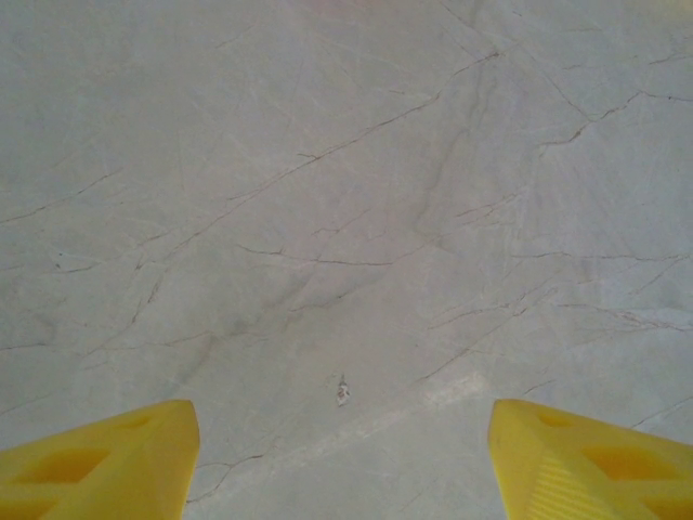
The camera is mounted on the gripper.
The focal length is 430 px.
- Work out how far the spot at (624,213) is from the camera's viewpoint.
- about 20.5cm
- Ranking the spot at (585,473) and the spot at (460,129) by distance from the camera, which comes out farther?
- the spot at (460,129)
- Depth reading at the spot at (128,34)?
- about 14.8cm
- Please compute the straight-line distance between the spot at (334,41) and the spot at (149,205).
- about 9.5cm
